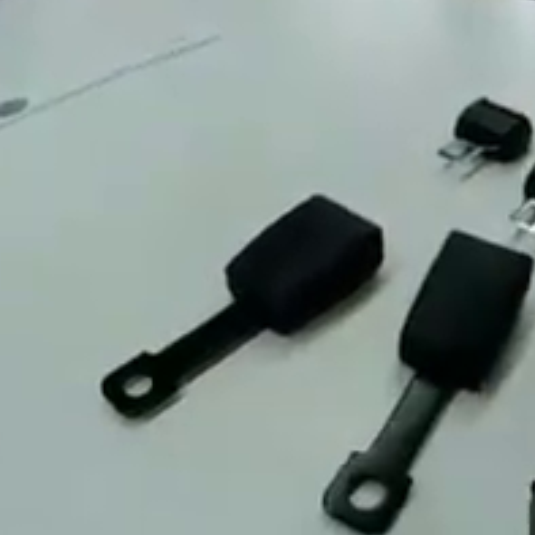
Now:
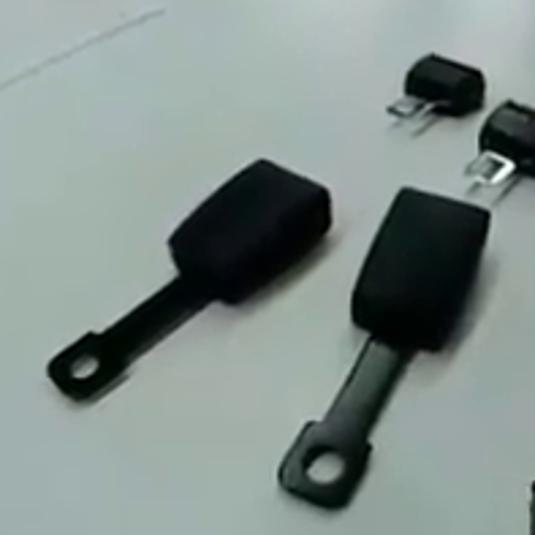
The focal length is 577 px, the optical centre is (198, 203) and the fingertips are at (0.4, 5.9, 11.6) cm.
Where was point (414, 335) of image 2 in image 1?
[456, 374]
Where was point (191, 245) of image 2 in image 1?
[247, 275]
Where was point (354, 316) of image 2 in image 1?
[401, 354]
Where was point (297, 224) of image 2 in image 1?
[350, 260]
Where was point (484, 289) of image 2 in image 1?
[524, 332]
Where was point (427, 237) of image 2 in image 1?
[473, 281]
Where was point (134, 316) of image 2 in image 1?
[188, 339]
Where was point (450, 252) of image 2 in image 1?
[495, 296]
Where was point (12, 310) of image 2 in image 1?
[63, 327]
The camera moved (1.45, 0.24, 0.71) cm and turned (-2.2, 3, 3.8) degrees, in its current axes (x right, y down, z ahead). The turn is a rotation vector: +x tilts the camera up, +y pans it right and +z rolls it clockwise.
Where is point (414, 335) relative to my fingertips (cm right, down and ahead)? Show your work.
In image 1: (456, 374)
Lens distortion: too large to triangulate
Estimated depth ≈ 22.6 cm
Right of the camera ≈ 9.1 cm
Down from the camera ≈ 5.5 cm
From the fingertips = (right, down, depth) - fingertips = (9.1, 5.5, 22.6) - (0.4, 5.9, 11.6) = (8.7, -0.4, 11.0) cm
Between the fingers? no
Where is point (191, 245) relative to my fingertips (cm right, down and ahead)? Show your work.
In image 1: (247, 275)
Lens distortion: small
Corrected for the turn = (247, 275) rotated by (2.2, -3, -3.8) degrees = (220, 250)
Disparity in x = 220 - 191 = 29 px
Pixels from centre = 220 - 198 = 22 px
Depth = (focal length · move right - pixels from centre · move ahead) / disparity = (577 · 1.45 - 22 · 0.71) / 29 = (836.65 - 15.62) / 29 = 821.03 / 29 = 28.3 cm
Right of the camera = (x - centre x) · depth / focal length = (191 - 198) · 28.3 / 577 = -0.3 cm
Down from the camera = (y - centre y) · depth / focal length = (245 - 203) · 28.3 / 577 = 2.1 cm
From the fingertips = (right, down, depth) - fingertips = (-0.3, 2.1, 28.3) - (0.4, 5.9, 11.6) = (-0.7, -3.8, 16.7) cm
Between the fingers? no
